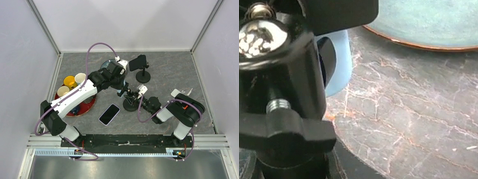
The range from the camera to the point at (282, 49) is 7.3 cm.
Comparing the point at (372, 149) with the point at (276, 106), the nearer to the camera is the point at (276, 106).
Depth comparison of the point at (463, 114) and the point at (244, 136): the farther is the point at (463, 114).
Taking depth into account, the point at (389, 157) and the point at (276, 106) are 19.4 cm apart.
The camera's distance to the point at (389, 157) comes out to 25.9 cm.
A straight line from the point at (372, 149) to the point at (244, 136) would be 20.2 cm long.
